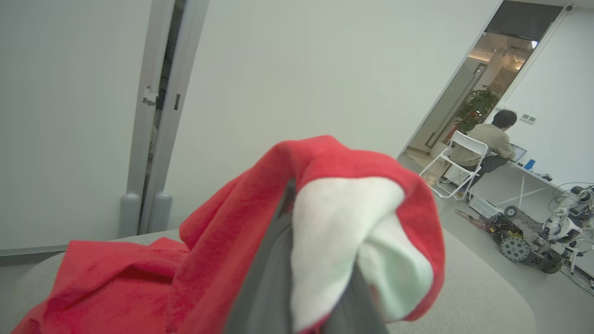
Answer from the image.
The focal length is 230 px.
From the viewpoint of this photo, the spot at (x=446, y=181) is 11.2 ft away.
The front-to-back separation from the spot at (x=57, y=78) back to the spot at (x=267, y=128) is 0.9 ft.
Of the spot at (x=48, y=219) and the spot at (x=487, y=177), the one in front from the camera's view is the spot at (x=48, y=219).
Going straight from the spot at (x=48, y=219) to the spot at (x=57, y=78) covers 1.1 ft.
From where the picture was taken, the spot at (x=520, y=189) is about 9.1 ft away.
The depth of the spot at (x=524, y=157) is 9.3 ft.
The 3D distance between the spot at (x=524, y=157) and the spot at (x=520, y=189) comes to 1.3 ft.
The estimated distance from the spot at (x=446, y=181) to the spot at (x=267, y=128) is 11.9 ft.
